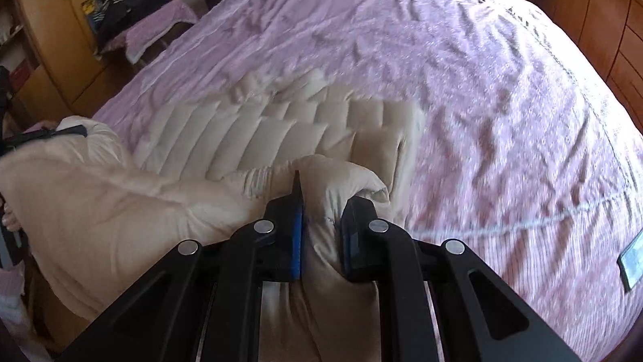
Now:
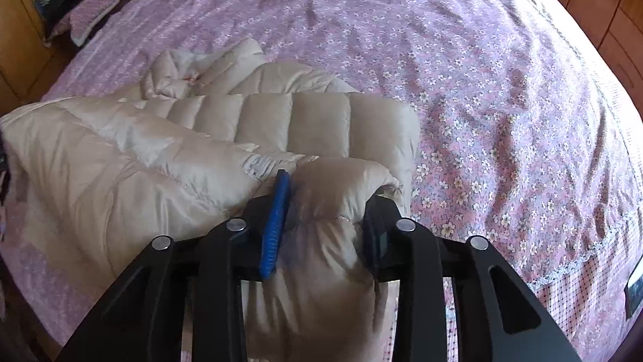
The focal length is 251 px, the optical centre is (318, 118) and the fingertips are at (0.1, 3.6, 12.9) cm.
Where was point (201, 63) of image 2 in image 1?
[280, 82]
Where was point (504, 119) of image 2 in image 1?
[488, 120]
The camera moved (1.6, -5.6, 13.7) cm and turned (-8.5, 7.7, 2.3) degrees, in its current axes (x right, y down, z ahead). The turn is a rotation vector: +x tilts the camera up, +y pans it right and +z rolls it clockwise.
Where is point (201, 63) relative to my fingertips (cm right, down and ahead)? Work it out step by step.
Match in image 1: (280, 82)
Lens distortion: too large to triangulate
Depth ≈ 29.3 cm
Right of the camera ≈ -15.1 cm
Down from the camera ≈ -7.2 cm
Offset = (right, down, depth) - fingertips = (-15.1, -7.2, 29.3) - (0.1, 3.6, 12.9) = (-15.2, -10.8, 16.4) cm
Would closing now pinch that exact spot? no
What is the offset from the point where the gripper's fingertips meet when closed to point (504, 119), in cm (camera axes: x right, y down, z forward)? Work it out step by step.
Match in image 1: (488, 120)
Lens distortion: significant, but it mostly cancels in the depth
Corrected for the turn = (488, 120) rotated by (8.5, -7.7, -2.3) degrees = (443, 78)
Parallax in x = 443 - 504 = -61 px
Pixels from centre = 443 - 318 = 125 px
Depth = (focal length * move right - pixels from centre * move ahead) / parallax = (251 * 1.6 - 125 * 13.7) / (-61) = (401.6 - 1712.5) / (-61) = -1310.9 / (-61) = 21.5 cm
Right of the camera ≈ 20.0 cm
Down from the camera ≈ 0.1 cm
Offset = (right, down, depth) - fingertips = (20.0, 0.1, 21.5) - (0.1, 3.6, 12.9) = (19.9, -3.5, 8.6) cm
Would closing now pinch that exact spot? no
